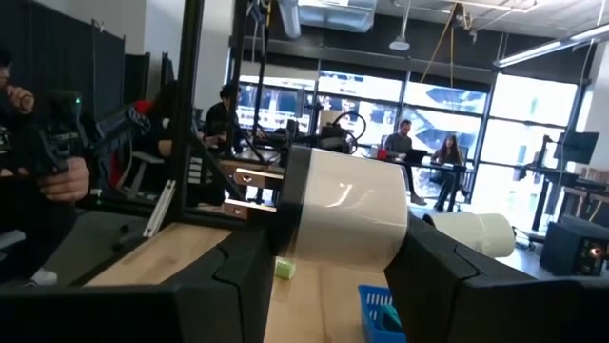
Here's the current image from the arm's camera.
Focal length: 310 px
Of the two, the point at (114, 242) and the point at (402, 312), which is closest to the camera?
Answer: It's the point at (402, 312).
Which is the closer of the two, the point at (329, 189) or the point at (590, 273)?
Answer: I'd say the point at (329, 189).
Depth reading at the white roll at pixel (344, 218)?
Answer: 8.5cm.
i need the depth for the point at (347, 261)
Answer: The camera is 9.2cm from the point at (347, 261).
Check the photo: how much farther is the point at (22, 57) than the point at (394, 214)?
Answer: 216.2cm behind.
